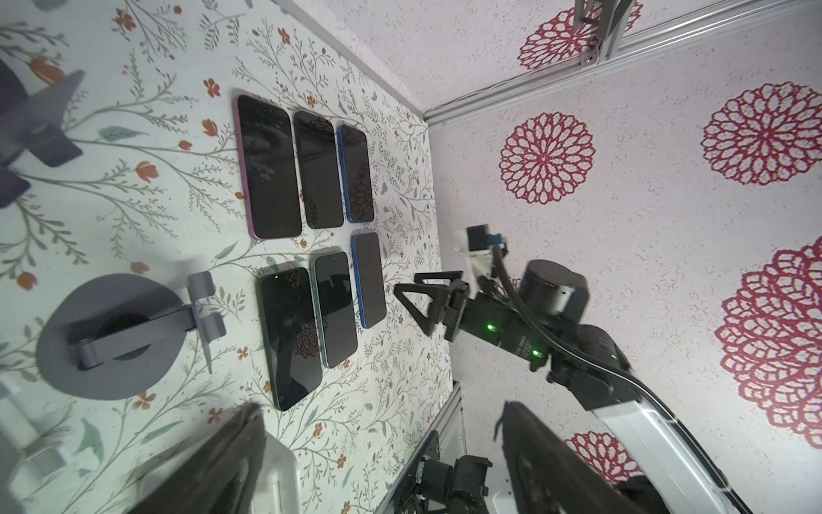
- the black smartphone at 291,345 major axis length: 15 centimetres.
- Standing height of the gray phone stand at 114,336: 3 centimetres.
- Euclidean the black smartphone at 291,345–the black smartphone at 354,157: 29 centimetres.
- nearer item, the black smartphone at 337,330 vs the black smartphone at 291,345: The black smartphone at 291,345.
